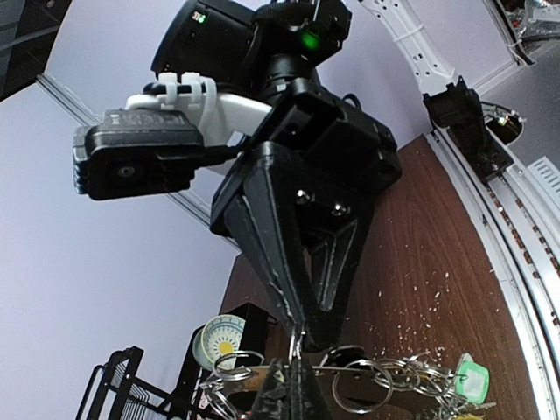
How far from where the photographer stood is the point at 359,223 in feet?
0.454

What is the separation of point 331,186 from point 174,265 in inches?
30.62

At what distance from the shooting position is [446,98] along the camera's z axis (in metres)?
0.387

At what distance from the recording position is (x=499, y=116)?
1.488 ft

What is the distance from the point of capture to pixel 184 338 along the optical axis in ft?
2.351

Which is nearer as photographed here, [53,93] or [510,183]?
[510,183]

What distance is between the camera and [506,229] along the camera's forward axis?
0.338m

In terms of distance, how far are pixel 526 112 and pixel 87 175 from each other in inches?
25.15

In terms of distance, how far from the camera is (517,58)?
47.4 centimetres

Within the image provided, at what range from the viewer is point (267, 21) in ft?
0.561

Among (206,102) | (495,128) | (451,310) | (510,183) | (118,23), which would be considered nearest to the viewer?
(206,102)

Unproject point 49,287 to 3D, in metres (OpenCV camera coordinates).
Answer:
(-0.552, 0.159, 0.511)

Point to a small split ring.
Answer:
(297, 343)

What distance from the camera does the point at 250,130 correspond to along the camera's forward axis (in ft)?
0.448

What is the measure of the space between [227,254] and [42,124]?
75.0 cm

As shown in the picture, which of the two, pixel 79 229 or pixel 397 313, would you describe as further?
pixel 79 229

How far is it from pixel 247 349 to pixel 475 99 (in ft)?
1.944

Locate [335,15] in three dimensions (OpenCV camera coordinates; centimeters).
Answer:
(3.6, -15.5, 18.6)
